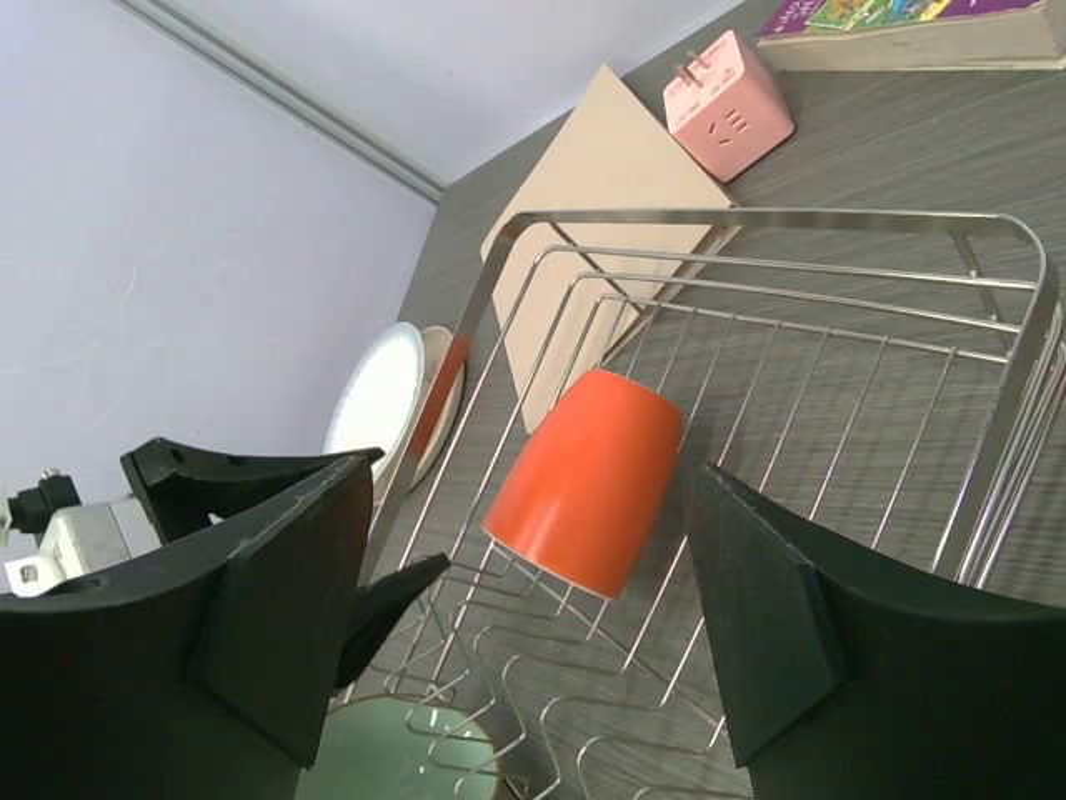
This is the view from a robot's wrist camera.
After turning the printed photo 360 degrees, which side of the smooth orange cup is the book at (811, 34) on, right or left?
right
If someone who confuses left with right were asked to point at the object on the right here, which would they point at, the smooth orange cup or the book?
the smooth orange cup
If this picture were rotated 90 degrees clockwise, which of the smooth orange cup or the book would be further left?
the smooth orange cup
